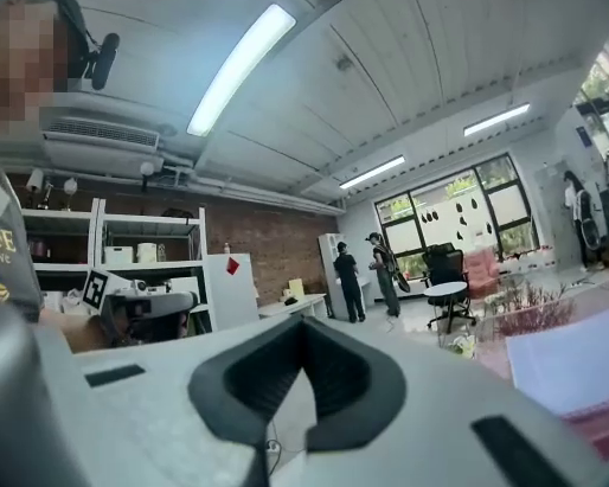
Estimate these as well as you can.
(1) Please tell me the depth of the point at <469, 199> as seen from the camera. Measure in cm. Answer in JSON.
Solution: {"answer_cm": 284}
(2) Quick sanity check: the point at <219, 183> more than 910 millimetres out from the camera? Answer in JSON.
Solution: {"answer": true}
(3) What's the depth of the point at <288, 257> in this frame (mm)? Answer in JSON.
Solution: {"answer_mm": 3155}
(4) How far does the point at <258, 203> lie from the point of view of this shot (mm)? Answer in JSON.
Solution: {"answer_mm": 2916}
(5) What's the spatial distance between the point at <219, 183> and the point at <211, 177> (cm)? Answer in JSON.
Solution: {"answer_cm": 56}
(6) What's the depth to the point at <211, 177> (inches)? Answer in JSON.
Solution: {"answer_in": 95}
